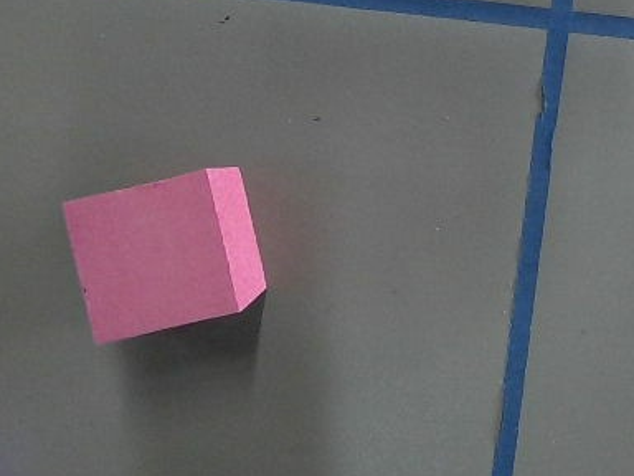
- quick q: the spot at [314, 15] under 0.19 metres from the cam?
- no
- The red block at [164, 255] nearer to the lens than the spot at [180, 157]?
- yes
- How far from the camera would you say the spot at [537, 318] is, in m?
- ~0.362 metres
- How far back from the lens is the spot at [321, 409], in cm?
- ~37.7 centimetres
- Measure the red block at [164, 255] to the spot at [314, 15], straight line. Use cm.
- ~13.6 centimetres
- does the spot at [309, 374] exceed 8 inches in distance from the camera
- yes
